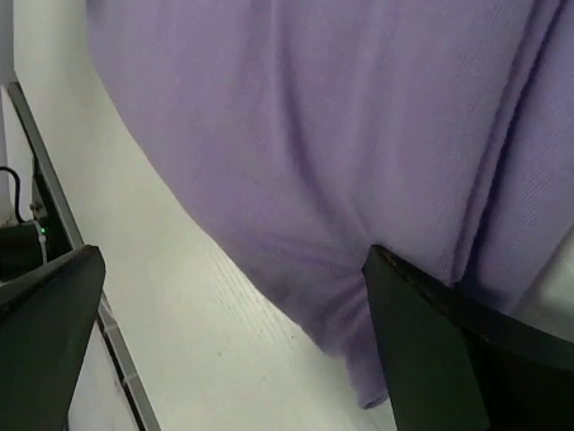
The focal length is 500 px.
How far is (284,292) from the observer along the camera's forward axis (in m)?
0.171

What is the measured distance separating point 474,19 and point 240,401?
0.686 ft

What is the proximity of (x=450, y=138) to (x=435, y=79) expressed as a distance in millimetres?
14

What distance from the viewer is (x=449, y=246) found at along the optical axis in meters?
0.122

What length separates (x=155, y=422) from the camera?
14.34 inches

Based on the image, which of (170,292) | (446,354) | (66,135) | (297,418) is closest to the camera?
(446,354)

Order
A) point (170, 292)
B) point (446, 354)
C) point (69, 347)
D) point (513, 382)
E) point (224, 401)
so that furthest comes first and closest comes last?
point (170, 292) > point (224, 401) > point (69, 347) > point (446, 354) > point (513, 382)

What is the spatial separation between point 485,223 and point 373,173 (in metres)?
0.031

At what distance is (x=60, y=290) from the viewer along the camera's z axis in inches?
4.44

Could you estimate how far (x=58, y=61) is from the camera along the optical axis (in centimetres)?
45.3

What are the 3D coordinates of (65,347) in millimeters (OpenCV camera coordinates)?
(-53, 32, 117)

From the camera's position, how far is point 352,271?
0.497 ft

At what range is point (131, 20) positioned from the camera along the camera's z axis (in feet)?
0.681

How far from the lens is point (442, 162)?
0.386ft

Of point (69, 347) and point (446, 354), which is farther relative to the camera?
point (69, 347)

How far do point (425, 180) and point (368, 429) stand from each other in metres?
0.099

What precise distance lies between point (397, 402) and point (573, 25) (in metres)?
0.091

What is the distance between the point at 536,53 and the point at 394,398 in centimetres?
8.5

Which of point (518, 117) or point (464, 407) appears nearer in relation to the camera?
point (464, 407)

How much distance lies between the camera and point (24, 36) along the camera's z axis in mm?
575

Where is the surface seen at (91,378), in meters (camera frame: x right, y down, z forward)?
(-0.201, 0.167, 0.500)

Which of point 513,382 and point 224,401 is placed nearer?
point 513,382

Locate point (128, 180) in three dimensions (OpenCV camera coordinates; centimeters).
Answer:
(-11.1, -2.4, 34.0)
